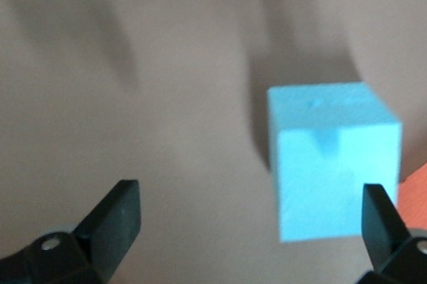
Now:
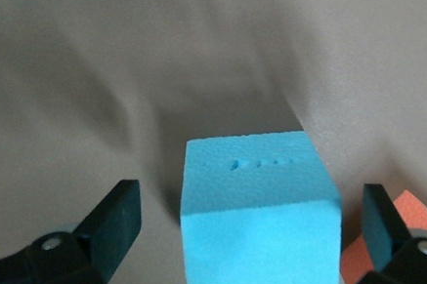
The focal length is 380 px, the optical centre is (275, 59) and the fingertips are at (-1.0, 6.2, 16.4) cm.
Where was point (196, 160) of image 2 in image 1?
[278, 101]
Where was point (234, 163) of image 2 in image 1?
[309, 102]
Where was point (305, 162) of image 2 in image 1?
[366, 102]
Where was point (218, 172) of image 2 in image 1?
[297, 108]
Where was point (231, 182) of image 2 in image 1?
[309, 113]
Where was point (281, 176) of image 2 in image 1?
[348, 110]
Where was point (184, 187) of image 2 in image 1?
[270, 119]
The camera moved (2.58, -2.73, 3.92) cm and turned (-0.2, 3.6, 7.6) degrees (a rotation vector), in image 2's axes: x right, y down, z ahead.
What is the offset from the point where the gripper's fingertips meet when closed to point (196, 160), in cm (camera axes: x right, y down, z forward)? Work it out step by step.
Match in image 1: (278, 101)
Lens distortion: small
Corrected for the turn = (278, 101) rotated by (0.2, -3.6, -7.6) degrees = (260, 101)
Parallax in x = 260 - 196 = 64 px
Pixels from centre = 260 - 275 = -15 px
Depth = (focal length * move right - pixels from centre * move ahead) / parallax = (380 * 2.58 - (-15) * 3.92) / 64 = (980.4 - (-58.8)) / 64 = 1039.2 / 64 = 16.2 cm
Right of the camera = (x - centre x) * depth / focal length = (196 - 275) * 16.2 / 380 = -3.4 cm
Down from the camera = (y - centre y) * depth / focal length = (160 - 59) * 16.2 / 380 = 4.3 cm
From the fingertips = (right, down, depth) - fingertips = (-3.4, 4.3, 16.2) - (-1.0, 6.2, 16.4) = (-2.4, -1.9, -0.2) cm
Between the fingers? no
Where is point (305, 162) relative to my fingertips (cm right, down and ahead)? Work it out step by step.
Match in image 1: (366, 102)
Lens distortion: small
Corrected for the turn = (366, 102) rotated by (0.2, -3.6, -7.6) degrees = (346, 89)
Parallax in y = 89 - 162 = -73 px
Pixels from centre = 89 - 59 = 30 px
Depth = (focal length * move down - pixels from centre * move ahead) / parallax = (380 * (-2.73) - 30 * 3.92) / (-73) = (-1037.4 - 117.6) / (-73) = -1155 / (-73) = 15.8 cm
Right of the camera = (x - centre x) * depth / focal length = (305 - 275) * 15.8 / 380 = 1.2 cm
Down from the camera = (y - centre y) * depth / focal length = (162 - 59) * 15.8 / 380 = 4.3 cm
From the fingertips = (right, down, depth) - fingertips = (1.2, 4.3, 15.8) - (-1.0, 6.2, 16.4) = (2.2, -1.9, -0.6) cm
Between the fingers? no
